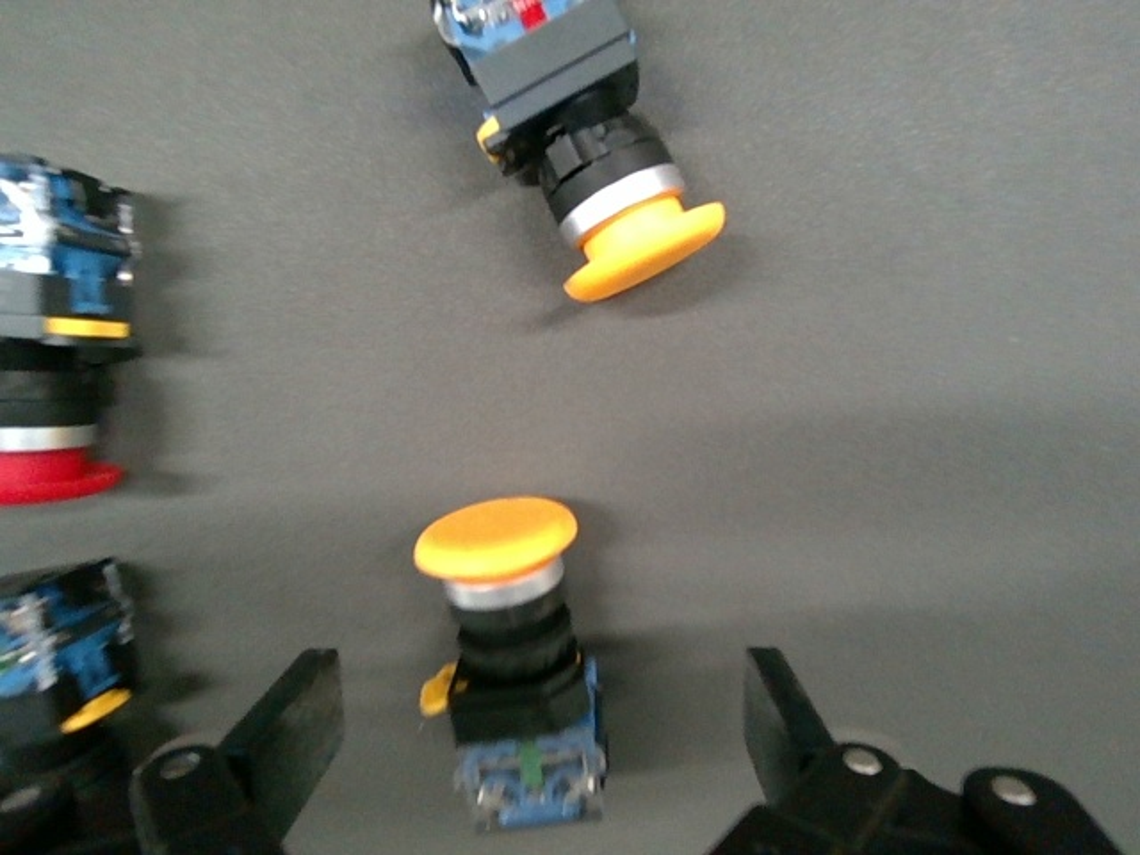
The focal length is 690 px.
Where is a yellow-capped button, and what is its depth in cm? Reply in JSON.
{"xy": [492, 542], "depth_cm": 15.9}
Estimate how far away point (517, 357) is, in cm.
17.8
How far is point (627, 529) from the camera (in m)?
0.185
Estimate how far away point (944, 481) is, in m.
0.180
